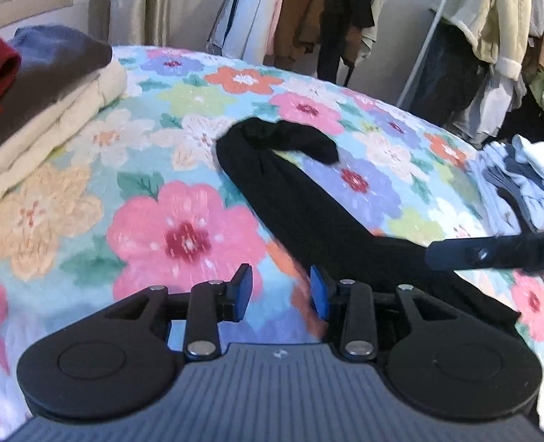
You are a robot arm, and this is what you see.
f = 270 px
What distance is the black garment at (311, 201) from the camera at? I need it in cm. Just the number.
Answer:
30
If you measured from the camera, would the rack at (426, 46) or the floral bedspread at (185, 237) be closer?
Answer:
floral bedspread
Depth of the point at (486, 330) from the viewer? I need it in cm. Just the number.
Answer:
5
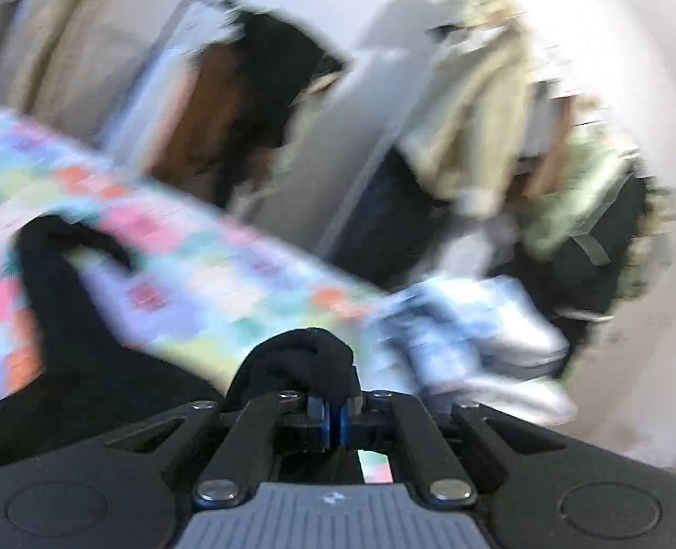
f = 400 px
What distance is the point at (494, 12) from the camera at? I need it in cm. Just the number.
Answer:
109
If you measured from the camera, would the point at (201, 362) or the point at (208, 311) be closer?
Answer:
point at (201, 362)
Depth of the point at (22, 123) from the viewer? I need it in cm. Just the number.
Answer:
67
